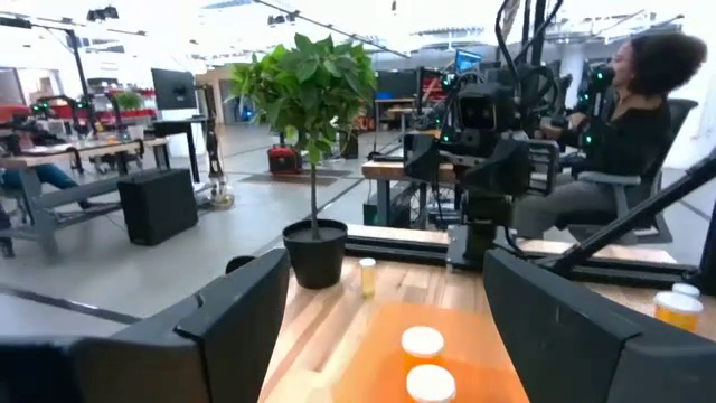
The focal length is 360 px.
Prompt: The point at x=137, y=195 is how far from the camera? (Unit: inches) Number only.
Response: 117.1

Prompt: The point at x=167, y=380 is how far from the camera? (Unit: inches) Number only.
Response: 1.9

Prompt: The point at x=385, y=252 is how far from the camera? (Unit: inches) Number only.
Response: 30.4

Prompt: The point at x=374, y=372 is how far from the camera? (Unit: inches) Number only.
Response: 18.0

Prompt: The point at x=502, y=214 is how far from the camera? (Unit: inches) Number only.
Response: 26.0

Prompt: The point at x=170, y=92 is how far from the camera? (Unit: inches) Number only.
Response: 153.9

